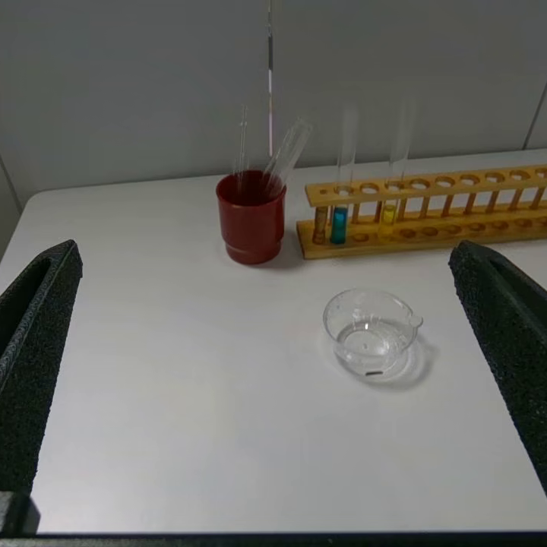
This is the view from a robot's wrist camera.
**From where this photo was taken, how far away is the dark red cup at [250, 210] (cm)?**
It's 53.7 cm away.

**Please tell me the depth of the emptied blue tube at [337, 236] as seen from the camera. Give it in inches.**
Estimated at 23.1 in.

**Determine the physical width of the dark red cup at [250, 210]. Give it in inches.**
I'd put it at 2.9 in.

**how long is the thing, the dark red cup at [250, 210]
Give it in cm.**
11.2 cm, roughly.

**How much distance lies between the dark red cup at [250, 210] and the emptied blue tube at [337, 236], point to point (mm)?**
I get 120 mm.

